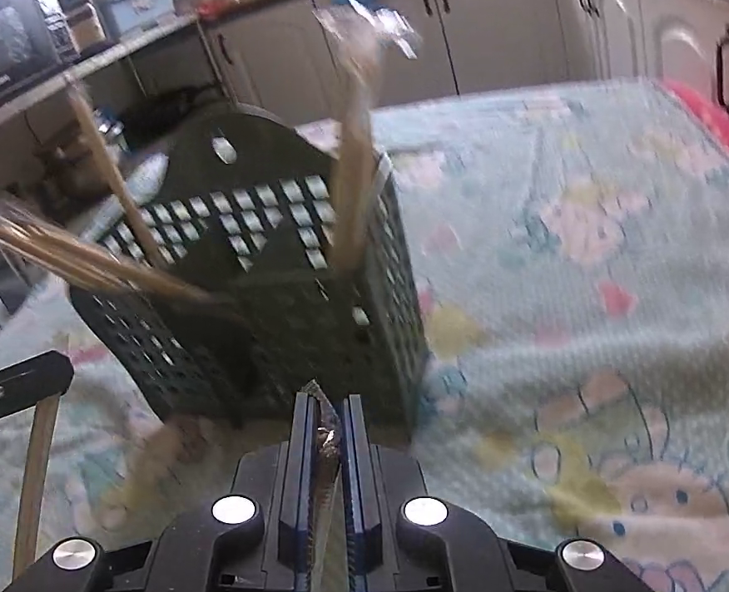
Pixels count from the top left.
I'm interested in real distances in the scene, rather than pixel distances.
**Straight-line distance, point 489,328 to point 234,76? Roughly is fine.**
179 cm

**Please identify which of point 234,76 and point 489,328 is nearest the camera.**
Point 489,328

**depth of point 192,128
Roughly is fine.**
26 cm

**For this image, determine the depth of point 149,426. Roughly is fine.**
31 cm

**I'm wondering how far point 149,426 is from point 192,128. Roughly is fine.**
19 cm

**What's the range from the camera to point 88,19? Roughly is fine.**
112 cm

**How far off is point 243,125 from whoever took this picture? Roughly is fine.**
25 cm

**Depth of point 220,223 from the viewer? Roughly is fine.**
29 cm

